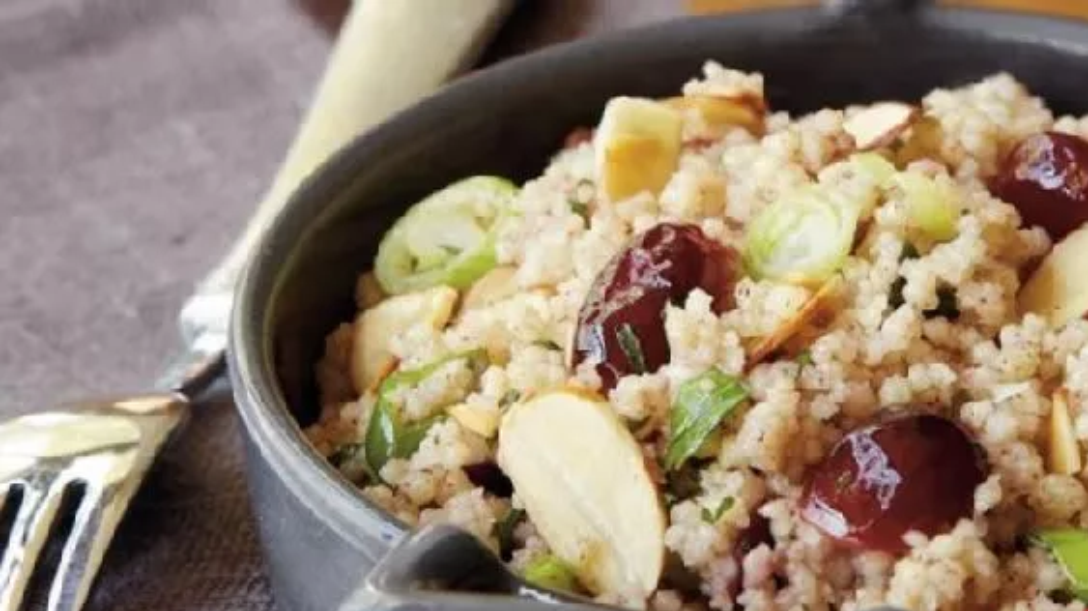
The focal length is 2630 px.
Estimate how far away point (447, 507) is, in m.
0.262
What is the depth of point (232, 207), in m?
0.378
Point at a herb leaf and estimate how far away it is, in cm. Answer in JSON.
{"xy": [700, 412], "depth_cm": 25.5}
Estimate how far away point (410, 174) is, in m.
0.312
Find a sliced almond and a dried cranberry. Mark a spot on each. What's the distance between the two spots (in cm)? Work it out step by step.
Sliced almond: at (586, 490), depth ≈ 25.6 cm
Dried cranberry: at (895, 482), depth ≈ 24.6 cm
Offset in the image plane ≈ 2.9 cm
Depth offset = 25.6 - 24.6 = 1.0 cm
Straight-line distance = √(offset in the image plane² + depth offset²) = √(2.9² + 1.0²) = 3.1 cm
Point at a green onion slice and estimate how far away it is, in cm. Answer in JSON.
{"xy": [445, 236], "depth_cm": 30.4}
